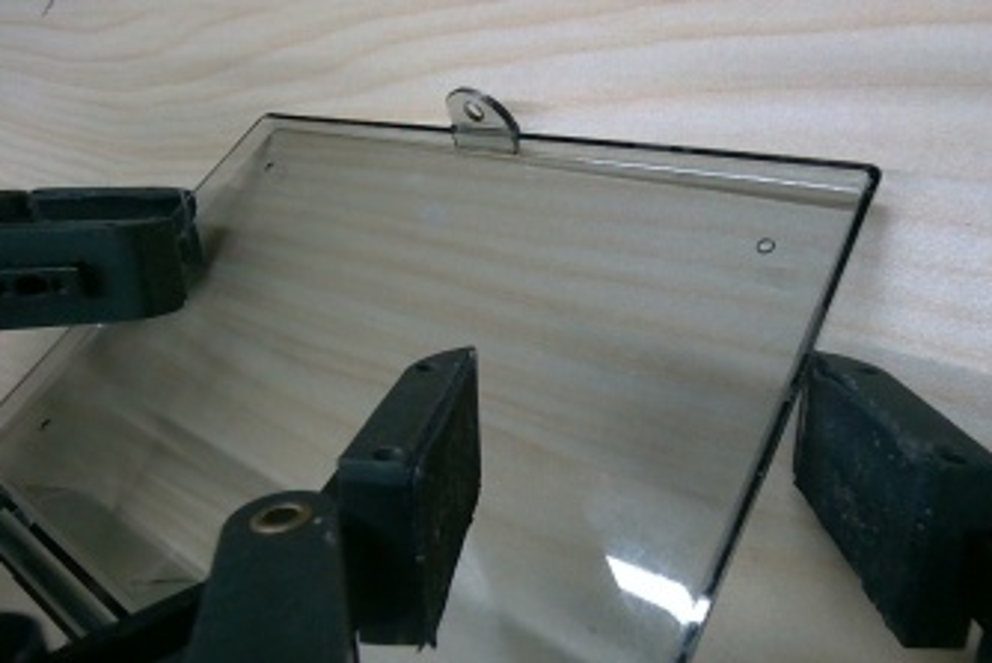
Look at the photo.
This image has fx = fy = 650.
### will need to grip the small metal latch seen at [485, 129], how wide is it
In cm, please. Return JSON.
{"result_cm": 1.3}

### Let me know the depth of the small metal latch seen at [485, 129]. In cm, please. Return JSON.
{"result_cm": 16.0}

